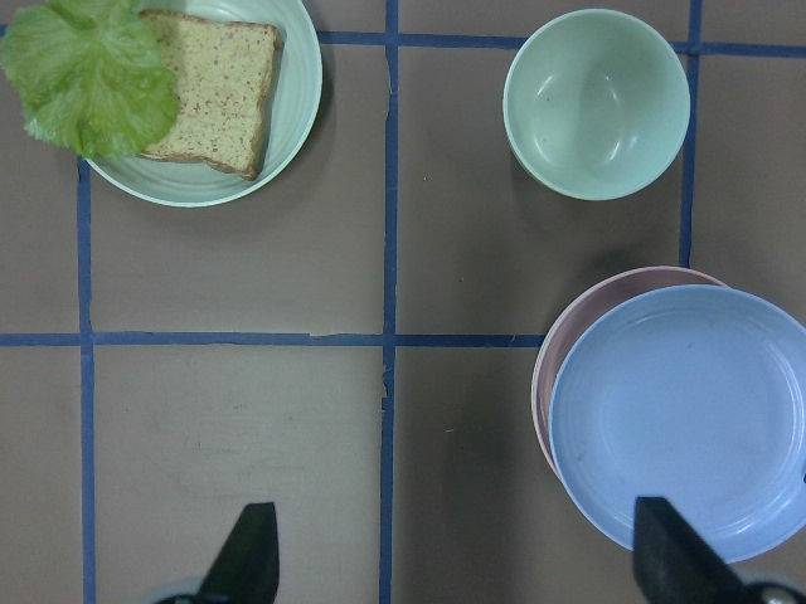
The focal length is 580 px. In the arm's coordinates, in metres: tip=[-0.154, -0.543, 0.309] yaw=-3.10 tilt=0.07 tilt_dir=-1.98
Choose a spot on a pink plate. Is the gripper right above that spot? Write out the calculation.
Pink plate: pixel (636, 282)
Spot straight below the gripper: (410, 358)
Error right in the picture ≈ 0.177 m
Error up in the picture ≈ 0.060 m
Picture right, in the arm's axes = (cos(yaw), sin(yaw)) = (cos(-3.10), sin(-3.10)) = (-0.999, -0.042)
Picture up, in the arm's axes = (-sin(yaw), cos(yaw)) = (0.042, -0.999)
Move = error right × picture right + error up × picture up = 0.177 × (-0.999, -0.042) + 0.060 × (0.042, -0.999) = (-0.174, -0.067) m
Target = tip + move = (-0.154, -0.543) + (-0.174, -0.067) = (-0.328, -0.610) m
Distance to move = √((-0.174)² + (-0.067)²) = 0.186 m
Lined up (within 0.02 m)? 0.186 ≥ 0.02, so no
